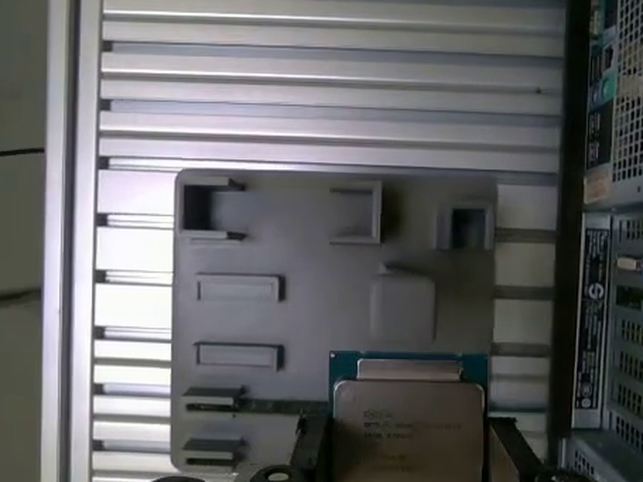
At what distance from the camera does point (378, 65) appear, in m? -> Around 0.384 metres.
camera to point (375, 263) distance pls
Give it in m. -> I'd estimate 0.376 metres.
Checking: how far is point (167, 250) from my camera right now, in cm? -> I'd say 39.6 centimetres.
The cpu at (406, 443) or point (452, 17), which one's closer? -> The cpu at (406, 443), it seems.
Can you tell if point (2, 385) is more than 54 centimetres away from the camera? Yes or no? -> yes
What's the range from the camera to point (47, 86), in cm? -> About 40.3 centimetres.
